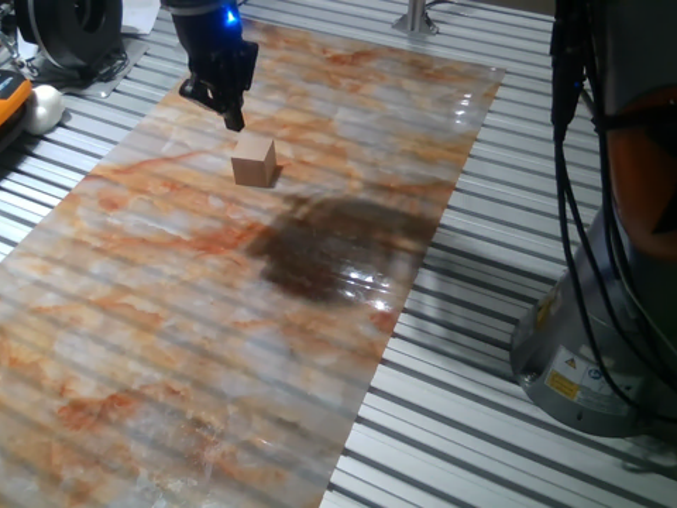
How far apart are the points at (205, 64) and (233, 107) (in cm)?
8.0
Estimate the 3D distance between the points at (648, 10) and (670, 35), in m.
0.02
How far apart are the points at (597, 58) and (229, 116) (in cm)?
44.8
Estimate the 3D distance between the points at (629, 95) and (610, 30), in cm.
5.0
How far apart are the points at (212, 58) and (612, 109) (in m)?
0.44
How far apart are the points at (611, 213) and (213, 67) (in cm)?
45.9
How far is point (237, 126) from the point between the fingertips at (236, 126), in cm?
1.6
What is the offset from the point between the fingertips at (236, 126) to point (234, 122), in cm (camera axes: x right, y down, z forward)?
0.1, -0.1, -2.1
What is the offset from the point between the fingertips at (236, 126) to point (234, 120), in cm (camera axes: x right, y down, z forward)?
0.1, -0.3, -2.3
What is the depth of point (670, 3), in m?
0.44
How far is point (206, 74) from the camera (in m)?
0.75
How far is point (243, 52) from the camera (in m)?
0.80
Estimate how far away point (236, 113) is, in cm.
81.5
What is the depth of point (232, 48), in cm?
76.8
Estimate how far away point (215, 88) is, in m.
0.78
